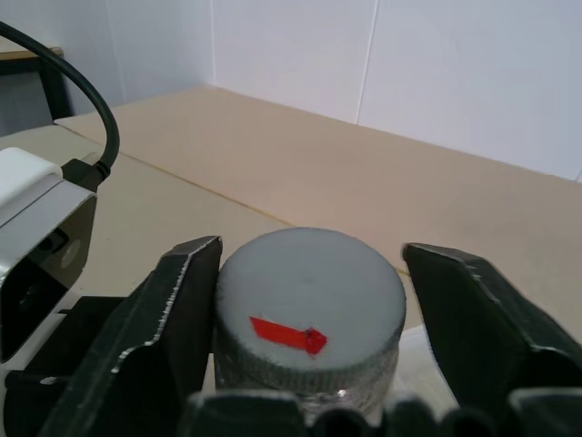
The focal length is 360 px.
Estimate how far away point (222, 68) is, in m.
0.868
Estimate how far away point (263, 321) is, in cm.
7.5
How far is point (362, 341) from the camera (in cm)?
7.3
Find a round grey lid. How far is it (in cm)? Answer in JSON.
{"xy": [309, 273], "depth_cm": 8.8}
